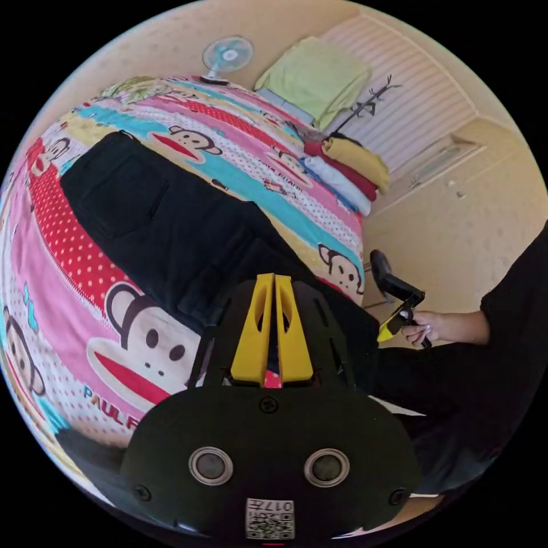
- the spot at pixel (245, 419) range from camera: 41 mm
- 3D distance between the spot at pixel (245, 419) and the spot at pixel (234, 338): 40 mm
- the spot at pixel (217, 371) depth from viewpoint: 61 mm
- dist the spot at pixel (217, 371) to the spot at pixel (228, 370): 5 mm
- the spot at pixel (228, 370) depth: 63 mm
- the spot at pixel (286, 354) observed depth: 69 mm
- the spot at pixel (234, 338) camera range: 75 mm
